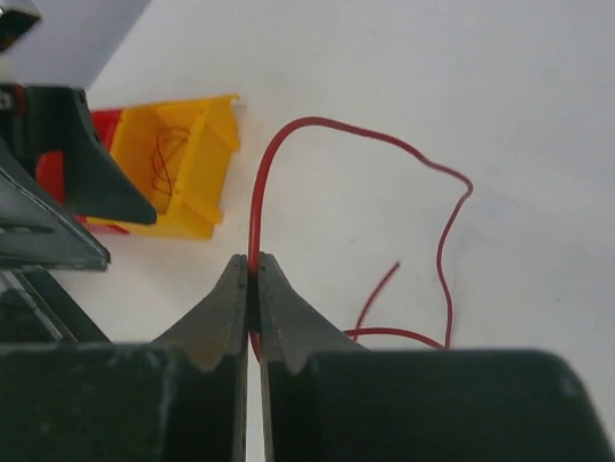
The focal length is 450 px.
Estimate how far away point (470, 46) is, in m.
0.446
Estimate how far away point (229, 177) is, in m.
0.507
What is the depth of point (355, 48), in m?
0.504
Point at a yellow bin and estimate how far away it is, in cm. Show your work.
Location: (173, 147)
Opposite edges: (111, 146), (225, 174)
Span in the image = √((225 − 111)² + (174 − 146)²) = 117 px
Physical span ≈ 13.6 cm
Depth = focal length × physical span / span in the image = 450 × 13.6 / 117 = 52.3 cm
